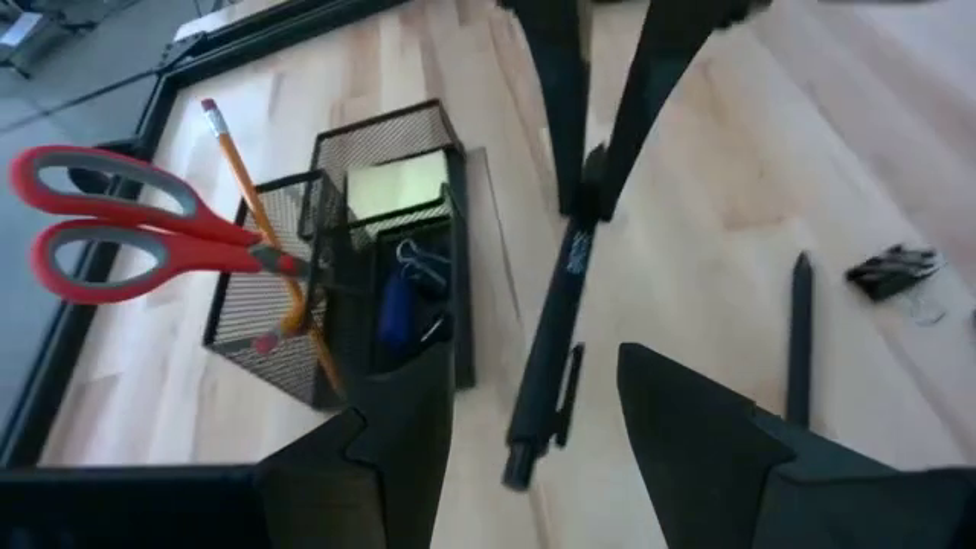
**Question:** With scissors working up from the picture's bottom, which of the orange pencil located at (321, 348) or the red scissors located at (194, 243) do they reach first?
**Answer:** the orange pencil

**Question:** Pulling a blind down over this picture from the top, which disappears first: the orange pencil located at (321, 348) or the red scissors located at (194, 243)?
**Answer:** the red scissors

